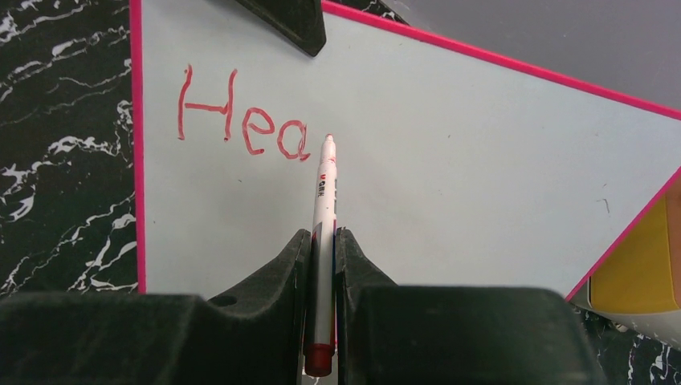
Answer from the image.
Q: Which of the spot at pixel column 150, row 191 and the spot at pixel column 52, row 146 is at the greater distance from the camera?
A: the spot at pixel column 52, row 146
Q: which is nearer, the spot at pixel column 426, row 130 or the spot at pixel column 120, row 278
A: the spot at pixel column 426, row 130
Q: I need to know: is the spot at pixel column 164, row 69 over 13cm from the camera? Yes or no?
A: yes
Q: How far does the spot at pixel column 291, row 123 lie from the point of view of this shot? Round it.
A: about 23cm
